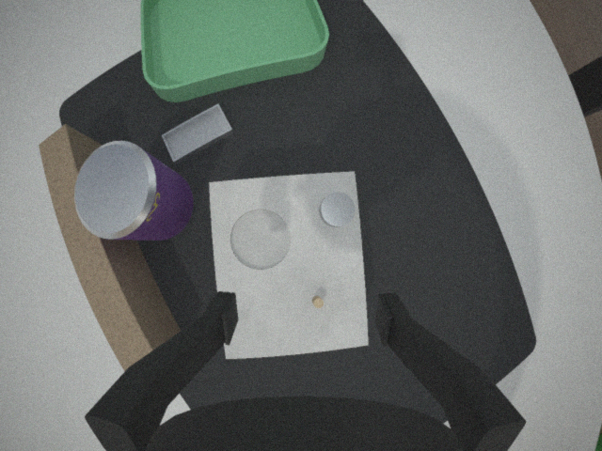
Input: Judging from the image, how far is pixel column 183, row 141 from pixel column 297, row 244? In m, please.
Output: 0.176 m
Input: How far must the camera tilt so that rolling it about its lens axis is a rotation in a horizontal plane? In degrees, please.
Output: 5 deg
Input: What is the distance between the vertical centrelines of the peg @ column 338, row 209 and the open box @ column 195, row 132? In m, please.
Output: 0.158 m
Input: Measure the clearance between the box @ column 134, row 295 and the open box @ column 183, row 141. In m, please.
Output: 0.074 m
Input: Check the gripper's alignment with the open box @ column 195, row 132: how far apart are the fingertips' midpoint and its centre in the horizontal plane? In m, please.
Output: 0.178 m
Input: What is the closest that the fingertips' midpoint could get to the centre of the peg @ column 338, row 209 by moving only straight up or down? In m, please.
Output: 0.065 m
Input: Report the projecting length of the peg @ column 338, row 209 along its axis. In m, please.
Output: 0.012 m
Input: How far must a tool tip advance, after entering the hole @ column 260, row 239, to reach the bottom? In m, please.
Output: 0.004 m
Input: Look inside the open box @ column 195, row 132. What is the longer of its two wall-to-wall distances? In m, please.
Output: 0.065 m
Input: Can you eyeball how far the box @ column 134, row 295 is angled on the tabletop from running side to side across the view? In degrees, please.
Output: 63 deg
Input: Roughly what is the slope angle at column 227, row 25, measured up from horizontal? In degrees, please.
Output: 0 deg
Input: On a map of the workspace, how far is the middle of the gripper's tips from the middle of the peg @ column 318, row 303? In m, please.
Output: 0.019 m
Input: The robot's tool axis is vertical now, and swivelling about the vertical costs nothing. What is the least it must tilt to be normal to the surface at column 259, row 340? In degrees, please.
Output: 0 deg
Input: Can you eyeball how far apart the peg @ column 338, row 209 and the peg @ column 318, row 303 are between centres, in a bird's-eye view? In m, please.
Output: 0.071 m
